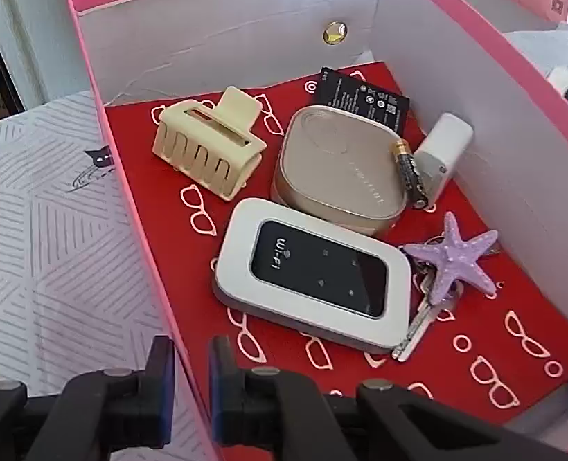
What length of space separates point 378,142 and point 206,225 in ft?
0.358

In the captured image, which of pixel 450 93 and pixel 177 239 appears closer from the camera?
pixel 177 239

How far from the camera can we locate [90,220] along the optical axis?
0.286 metres

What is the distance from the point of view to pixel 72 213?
0.287 meters

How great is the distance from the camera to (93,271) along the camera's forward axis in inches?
10.52

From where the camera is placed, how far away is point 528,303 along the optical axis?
265mm

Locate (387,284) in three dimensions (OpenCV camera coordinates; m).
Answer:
(0.052, 0.026, 0.255)

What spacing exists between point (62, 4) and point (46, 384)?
902 mm

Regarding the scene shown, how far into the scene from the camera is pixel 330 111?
0.298 m

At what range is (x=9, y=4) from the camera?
0.826 metres

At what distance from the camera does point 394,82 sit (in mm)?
350

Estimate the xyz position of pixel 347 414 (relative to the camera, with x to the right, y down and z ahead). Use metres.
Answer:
(0.013, 0.035, 0.094)

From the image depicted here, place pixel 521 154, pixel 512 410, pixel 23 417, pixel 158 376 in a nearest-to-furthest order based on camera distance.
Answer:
pixel 23 417
pixel 158 376
pixel 512 410
pixel 521 154

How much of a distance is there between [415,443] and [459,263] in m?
0.199

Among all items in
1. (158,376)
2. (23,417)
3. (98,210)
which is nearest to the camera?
(23,417)

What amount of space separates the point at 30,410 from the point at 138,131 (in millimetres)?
227

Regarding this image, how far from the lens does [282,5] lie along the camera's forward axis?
0.307 m

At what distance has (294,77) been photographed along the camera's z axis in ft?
1.167

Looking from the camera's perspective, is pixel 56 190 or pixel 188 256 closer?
pixel 188 256

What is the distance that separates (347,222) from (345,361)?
0.230 ft

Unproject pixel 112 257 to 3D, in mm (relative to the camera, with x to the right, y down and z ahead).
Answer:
(-94, 15, 274)

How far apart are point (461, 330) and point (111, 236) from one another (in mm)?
199

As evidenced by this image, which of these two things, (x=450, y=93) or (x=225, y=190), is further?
(x=450, y=93)
